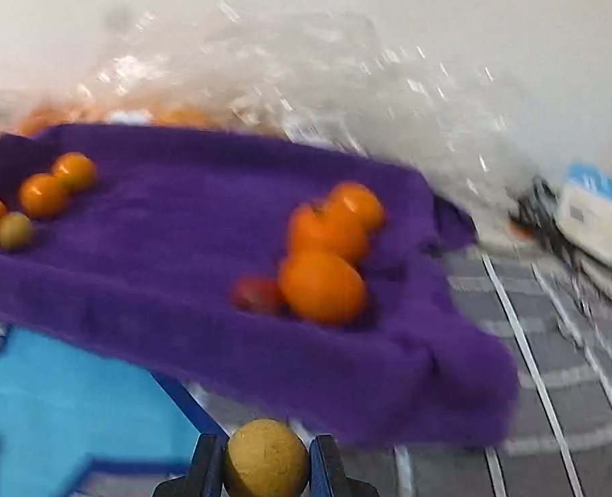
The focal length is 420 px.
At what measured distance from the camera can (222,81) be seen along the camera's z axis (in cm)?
40.0

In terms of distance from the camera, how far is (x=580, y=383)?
0.601ft

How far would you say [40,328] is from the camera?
168mm

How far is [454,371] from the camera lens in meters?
0.149

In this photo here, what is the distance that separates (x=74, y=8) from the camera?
0.394 meters

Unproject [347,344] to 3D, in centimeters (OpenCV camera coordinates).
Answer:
(1.5, 3.4, 14.5)

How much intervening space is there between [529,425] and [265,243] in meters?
0.179

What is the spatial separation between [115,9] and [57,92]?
0.440ft

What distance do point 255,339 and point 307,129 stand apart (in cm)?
24.5

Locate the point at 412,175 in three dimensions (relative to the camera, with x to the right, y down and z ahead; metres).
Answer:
(0.079, -0.056, 0.301)

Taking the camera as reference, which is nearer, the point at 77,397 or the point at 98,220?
the point at 77,397

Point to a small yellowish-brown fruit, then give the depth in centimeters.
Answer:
(266, 475), 9.5 centimeters

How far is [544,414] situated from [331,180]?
0.218 meters

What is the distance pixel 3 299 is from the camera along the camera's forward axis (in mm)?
167

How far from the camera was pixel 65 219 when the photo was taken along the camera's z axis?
0.254 meters

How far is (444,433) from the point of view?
5.97 inches

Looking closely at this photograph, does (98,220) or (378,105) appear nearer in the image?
(98,220)

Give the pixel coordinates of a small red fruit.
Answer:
(258, 294)

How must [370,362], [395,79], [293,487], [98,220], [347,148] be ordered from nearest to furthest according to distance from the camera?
[293,487] → [370,362] → [98,220] → [347,148] → [395,79]

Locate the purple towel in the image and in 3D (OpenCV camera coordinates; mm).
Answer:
(191, 233), at (-71, -11, 253)
